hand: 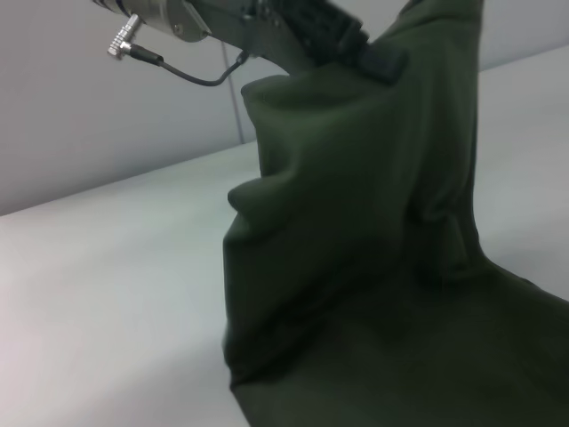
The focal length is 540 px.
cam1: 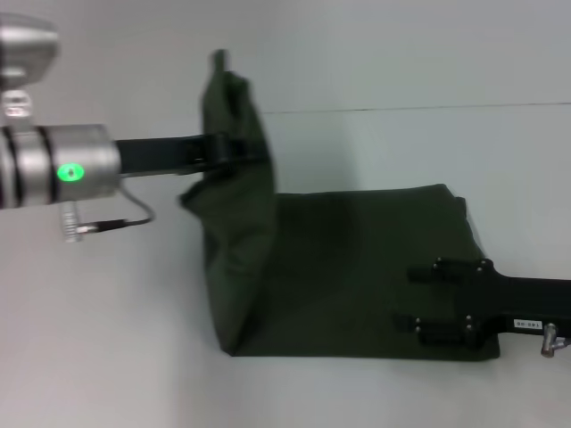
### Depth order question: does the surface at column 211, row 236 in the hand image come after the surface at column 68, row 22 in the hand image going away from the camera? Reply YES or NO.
NO.

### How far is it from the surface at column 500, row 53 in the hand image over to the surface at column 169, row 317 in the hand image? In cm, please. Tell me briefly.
88.0 cm

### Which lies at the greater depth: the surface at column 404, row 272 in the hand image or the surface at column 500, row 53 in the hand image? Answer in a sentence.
The farther one is the surface at column 500, row 53 in the hand image.

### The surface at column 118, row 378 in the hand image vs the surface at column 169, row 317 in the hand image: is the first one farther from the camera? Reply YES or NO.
NO.

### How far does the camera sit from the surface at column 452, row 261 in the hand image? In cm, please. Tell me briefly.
Around 41.6 cm.

